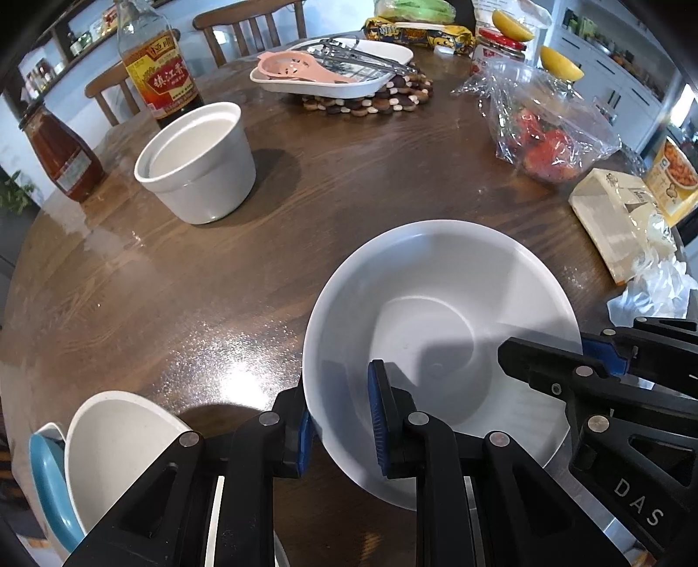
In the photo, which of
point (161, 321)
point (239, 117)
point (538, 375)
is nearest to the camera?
point (538, 375)

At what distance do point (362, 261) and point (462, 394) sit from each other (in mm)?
84

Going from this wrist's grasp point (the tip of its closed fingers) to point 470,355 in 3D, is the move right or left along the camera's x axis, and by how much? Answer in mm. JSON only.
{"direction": "right", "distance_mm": 64}

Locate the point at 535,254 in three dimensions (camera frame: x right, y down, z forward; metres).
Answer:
(0.133, -0.031, 0.154)

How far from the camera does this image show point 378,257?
108 mm

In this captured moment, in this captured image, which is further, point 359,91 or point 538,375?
point 359,91

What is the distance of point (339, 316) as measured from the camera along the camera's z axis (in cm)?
10.5

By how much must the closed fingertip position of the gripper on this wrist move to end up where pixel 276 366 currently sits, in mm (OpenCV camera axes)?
(-38, 2, 8)

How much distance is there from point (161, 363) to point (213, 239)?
9.3cm

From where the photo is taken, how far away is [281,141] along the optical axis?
0.205 metres

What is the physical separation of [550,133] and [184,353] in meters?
0.285

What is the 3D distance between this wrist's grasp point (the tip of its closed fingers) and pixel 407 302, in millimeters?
45

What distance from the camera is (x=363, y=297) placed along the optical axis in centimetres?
11.6

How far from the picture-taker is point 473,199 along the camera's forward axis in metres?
0.172

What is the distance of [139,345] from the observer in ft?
0.478

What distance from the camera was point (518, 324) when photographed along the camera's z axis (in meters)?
0.111

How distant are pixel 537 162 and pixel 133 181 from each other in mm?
398

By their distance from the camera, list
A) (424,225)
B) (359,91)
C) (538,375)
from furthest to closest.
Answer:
(359,91)
(424,225)
(538,375)

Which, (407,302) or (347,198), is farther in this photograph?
(347,198)

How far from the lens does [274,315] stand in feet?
0.489

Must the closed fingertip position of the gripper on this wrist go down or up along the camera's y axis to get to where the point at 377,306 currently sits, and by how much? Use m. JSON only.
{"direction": "up", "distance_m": 0.030}

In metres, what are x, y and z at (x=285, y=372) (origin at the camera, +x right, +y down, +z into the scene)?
(-0.032, 0.040, 0.137)

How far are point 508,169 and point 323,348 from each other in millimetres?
216

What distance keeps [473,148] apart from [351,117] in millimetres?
117

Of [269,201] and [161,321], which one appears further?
[269,201]

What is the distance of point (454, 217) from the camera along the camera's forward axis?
166 mm

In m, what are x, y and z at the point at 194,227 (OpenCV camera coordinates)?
(-0.116, -0.054, 0.177)
